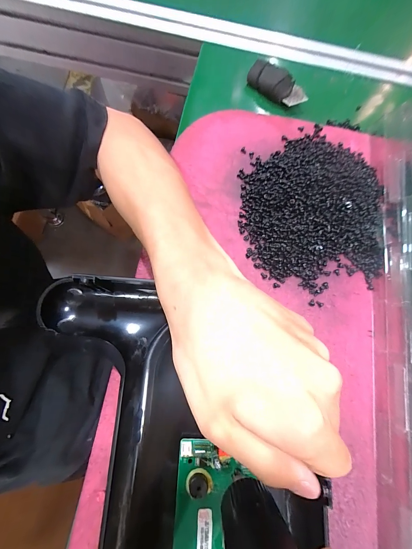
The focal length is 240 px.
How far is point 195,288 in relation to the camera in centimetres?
13.5

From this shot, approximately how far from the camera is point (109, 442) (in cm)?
19.1

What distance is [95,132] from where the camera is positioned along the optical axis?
218 mm

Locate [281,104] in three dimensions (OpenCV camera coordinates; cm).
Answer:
(8.5, -19.2, 27.4)

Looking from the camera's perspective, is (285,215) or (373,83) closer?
(285,215)

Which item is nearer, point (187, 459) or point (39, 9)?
point (187, 459)

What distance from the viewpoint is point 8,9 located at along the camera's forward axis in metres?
0.32

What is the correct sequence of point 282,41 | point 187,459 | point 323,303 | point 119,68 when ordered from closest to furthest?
point 187,459
point 323,303
point 282,41
point 119,68

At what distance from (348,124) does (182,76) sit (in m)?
0.24

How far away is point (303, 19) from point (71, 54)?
22.85 inches

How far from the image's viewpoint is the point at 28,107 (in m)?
0.19

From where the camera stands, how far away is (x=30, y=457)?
1.035 ft

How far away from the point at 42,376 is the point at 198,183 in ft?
1.03

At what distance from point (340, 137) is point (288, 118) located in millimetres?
61

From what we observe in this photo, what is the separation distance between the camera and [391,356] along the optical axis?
0.21 meters

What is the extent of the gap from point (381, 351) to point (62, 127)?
1.113 feet

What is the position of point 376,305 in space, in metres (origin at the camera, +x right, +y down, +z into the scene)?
(0.160, 0.030, 0.228)

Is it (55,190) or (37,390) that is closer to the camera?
(55,190)

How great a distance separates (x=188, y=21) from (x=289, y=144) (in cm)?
21.6

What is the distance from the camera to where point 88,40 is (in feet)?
1.10

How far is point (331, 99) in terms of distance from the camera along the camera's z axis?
0.29m

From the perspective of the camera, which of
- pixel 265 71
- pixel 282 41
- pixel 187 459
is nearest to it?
pixel 187 459

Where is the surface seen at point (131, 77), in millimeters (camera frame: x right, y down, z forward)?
(-114, -300, 369)
